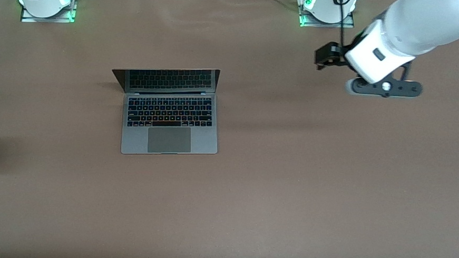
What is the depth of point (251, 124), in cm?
112.7
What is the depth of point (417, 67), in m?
1.19
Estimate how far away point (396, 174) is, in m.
1.07
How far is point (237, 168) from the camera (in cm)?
108.0
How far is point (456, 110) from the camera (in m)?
1.15
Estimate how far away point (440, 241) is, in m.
1.01
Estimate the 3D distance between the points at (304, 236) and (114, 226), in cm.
56.4
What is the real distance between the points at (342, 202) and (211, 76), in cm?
57.0
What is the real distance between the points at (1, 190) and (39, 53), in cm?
48.9
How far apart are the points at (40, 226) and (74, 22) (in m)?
0.72
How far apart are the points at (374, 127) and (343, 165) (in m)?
0.17
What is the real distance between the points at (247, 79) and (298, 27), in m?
0.29
